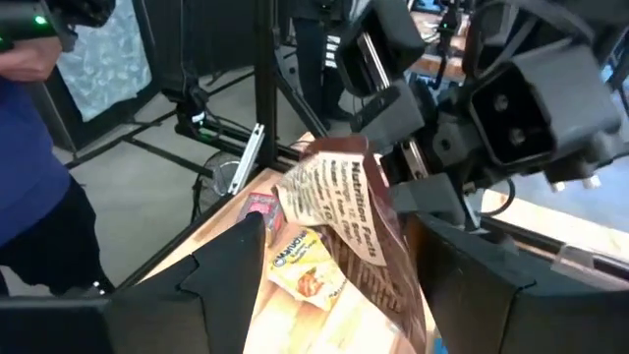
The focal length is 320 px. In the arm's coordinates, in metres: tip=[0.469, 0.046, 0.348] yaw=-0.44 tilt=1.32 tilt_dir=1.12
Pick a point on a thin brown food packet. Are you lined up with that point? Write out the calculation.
Thin brown food packet: pixel (355, 203)
Going straight down, the gripper lands at: (344, 229)
Gap right in the picture ≈ 0.003 m
Gap up in the picture ≈ -0.001 m
Picture right, in the arm's axes = (cos(yaw), sin(yaw)) = (cos(-0.44), sin(-0.44)) = (0.905, -0.426)
Picture up, in the arm's axes = (-sin(yaw), cos(yaw)) = (0.426, 0.905)
Move = gap right × picture right + gap up × picture up = 0.003 × (0.905, -0.426) + (-0.001) × (0.426, 0.905) = (0.002, -0.002) m
Target = tip + move = (0.469, 0.046) + (0.002, -0.002) = (0.471, 0.044) m
Length of the move = √(0.002² + (-0.002)²) = 0.003 m
Lined up (within 0.02 m)? 0.003 < 0.02, so yes
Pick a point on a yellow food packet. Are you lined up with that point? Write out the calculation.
Yellow food packet: pixel (305, 270)
Going straight down, the gripper lands at: (344, 229)
Gap right in the picture ≈ -0.014 m
Gap up in the picture ≈ 0.221 m, ignoring height (the point only appears below the landing spot because of the viewpoint)
Picture right, in the arm's axes = (cos(yaw), sin(yaw)) = (cos(-0.44), sin(-0.44)) = (0.905, -0.426)
Picture up, in the arm's axes = (-sin(yaw), cos(yaw)) = (0.426, 0.905)
Move = gap right × picture right + gap up × picture up = -0.014 × (0.905, -0.426) + 0.221 × (0.426, 0.905) = (0.081, 0.206) m
Target = tip + move = (0.469, 0.046) + (0.081, 0.206) = (0.550, 0.252) m
Length of the move = √(0.081² + 0.206²) = 0.221 m
Lined up (within 0.02 m)? 0.221 ≥ 0.02, so no
